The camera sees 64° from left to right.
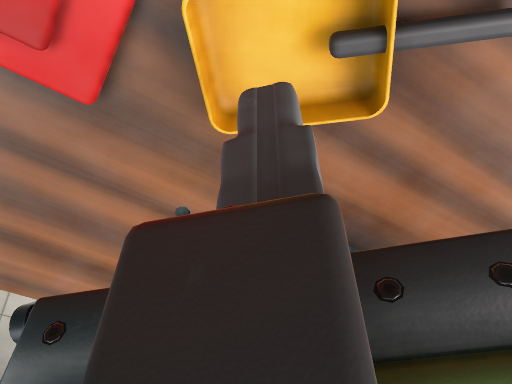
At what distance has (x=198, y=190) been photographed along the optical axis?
0.261 m

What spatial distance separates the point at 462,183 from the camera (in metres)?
0.256

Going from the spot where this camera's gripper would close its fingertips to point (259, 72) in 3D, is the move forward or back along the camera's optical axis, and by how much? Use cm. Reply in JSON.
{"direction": "forward", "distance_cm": 4.8}

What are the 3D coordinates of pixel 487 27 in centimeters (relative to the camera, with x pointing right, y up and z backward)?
(9.6, 6.8, -17.2)

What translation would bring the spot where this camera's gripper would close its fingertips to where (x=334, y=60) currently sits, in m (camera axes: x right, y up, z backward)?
(0.031, 0.035, -0.044)

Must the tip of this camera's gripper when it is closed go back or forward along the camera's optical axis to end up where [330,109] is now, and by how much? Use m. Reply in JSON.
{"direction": "forward", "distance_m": 0.050}

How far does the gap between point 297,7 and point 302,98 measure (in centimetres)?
4.5

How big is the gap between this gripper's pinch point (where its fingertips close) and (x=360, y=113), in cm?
6.3

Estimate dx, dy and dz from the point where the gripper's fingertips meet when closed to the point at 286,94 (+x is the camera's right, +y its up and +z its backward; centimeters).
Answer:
(0.4, 0.4, 1.8)

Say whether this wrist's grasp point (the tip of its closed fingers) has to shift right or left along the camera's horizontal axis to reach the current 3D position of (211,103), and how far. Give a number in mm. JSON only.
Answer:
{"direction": "left", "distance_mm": 28}

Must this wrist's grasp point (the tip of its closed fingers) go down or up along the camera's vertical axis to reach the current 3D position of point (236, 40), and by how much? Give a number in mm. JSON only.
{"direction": "up", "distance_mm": 42}

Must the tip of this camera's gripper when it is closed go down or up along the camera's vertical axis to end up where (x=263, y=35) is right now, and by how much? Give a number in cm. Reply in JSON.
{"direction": "up", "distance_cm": 4.4}

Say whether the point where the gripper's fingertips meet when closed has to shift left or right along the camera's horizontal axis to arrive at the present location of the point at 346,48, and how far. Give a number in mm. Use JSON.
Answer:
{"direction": "right", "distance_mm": 33}

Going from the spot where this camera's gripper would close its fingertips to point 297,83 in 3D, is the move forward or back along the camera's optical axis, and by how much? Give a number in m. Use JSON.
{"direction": "forward", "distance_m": 0.052}

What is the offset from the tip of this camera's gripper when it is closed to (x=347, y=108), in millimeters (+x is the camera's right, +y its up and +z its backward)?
(39, 13, -49)

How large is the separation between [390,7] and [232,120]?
8.8cm

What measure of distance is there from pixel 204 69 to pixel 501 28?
0.419 ft

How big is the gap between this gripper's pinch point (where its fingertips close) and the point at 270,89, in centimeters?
1.5

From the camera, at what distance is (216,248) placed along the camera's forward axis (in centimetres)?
5.3

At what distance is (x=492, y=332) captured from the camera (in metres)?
0.059
